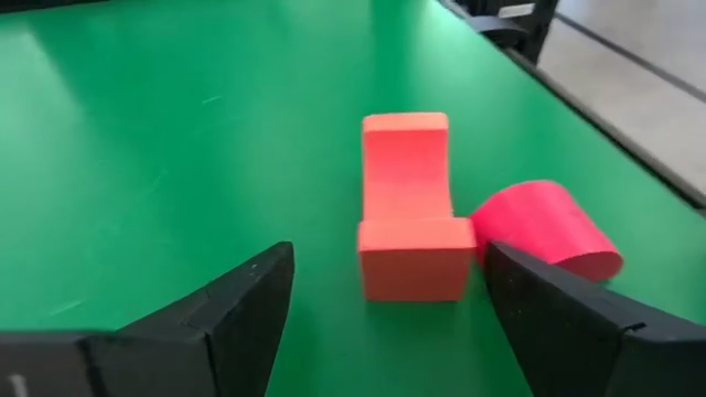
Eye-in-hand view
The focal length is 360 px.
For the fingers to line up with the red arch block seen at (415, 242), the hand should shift 0.5 cm to the right.
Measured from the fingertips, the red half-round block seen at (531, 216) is 4.4 cm away.
